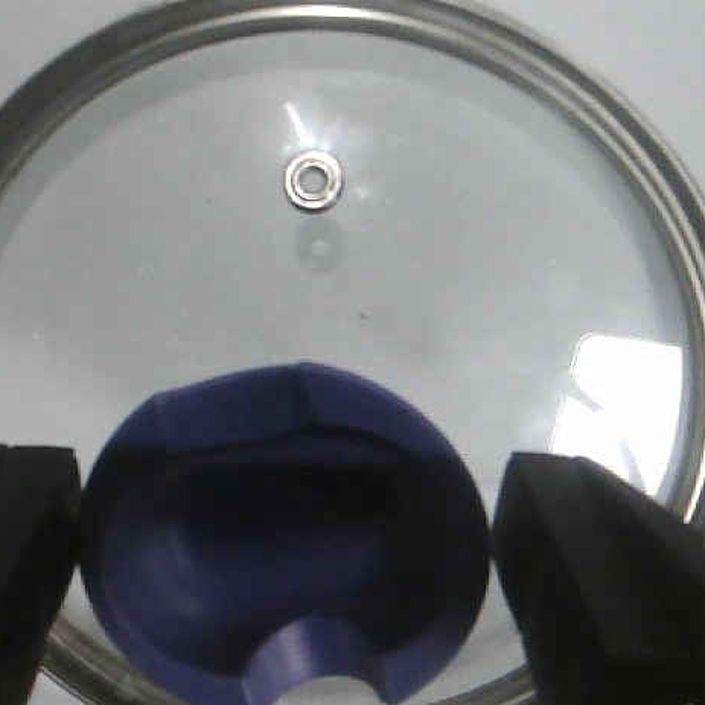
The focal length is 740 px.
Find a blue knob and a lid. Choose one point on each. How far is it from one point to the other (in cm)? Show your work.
Blue knob: pixel (288, 533), depth ≈ 11.5 cm
Lid: pixel (319, 291), depth ≈ 15.9 cm
Difference across the image ≈ 4.0 cm
Depth difference = 15.9 - 11.5 = 4.4 cm
Total distance = √(difference across the image² + depth difference²) = √(4.0² + 4.4²) = 5.9 cm
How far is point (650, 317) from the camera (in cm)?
15.5
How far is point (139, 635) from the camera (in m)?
0.115
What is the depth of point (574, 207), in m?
0.150
